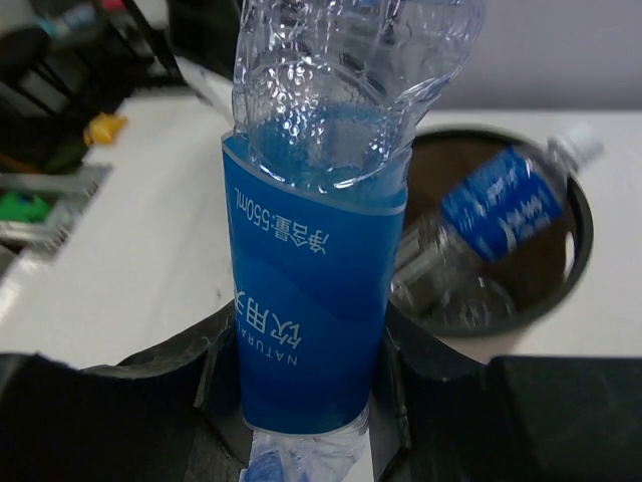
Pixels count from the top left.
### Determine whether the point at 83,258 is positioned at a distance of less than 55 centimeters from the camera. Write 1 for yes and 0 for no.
0

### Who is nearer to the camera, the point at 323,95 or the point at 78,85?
point at 323,95

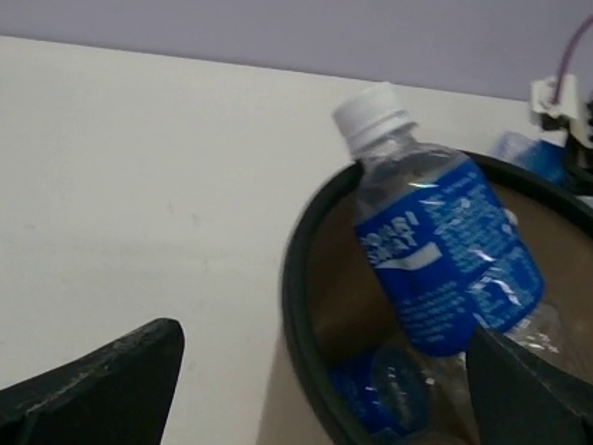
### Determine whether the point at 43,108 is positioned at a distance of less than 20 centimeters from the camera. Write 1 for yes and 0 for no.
0

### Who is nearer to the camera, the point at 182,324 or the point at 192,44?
point at 182,324

